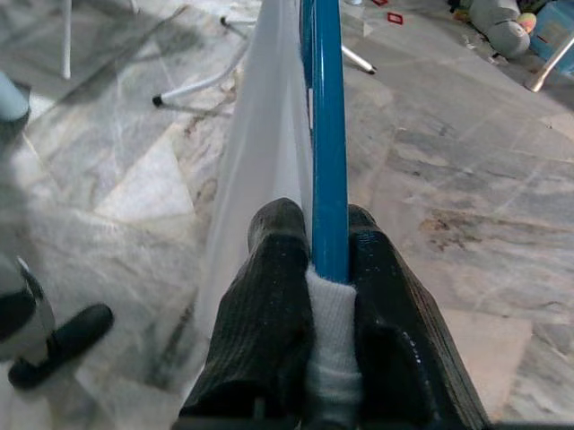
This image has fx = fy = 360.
The surface at x=172, y=354 lies at roughly 762 mm from the camera.
Judging by eye, the surface at x=74, y=236 is 858 mm from the camera.
The Euclidean distance from the surface at x=74, y=236 to the surface at x=178, y=104 measures 492 mm.
The depth of the surface at x=424, y=154 is 1194 mm.
Seen from the camera, the surface at x=178, y=104 lies at a depth of 1120 mm.
The distance from the camera to the surface at x=139, y=94 is 1116 mm.
The camera sees the surface at x=470, y=307 at a depth of 934 mm.
The distance from the camera to the surface at x=308, y=290 is 62 mm.
